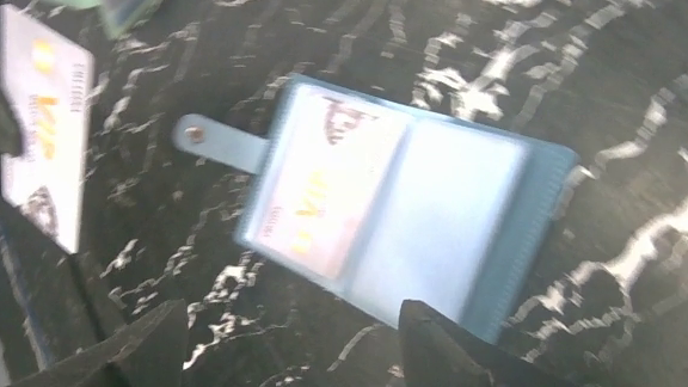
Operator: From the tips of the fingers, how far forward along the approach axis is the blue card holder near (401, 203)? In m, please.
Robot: 0.091 m.
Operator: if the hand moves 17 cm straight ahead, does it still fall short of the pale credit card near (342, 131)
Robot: Nope.
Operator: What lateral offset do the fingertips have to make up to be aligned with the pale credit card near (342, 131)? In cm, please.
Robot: Right: 2.6 cm.
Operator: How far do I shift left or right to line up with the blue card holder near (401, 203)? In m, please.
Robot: Right: 0.052 m.
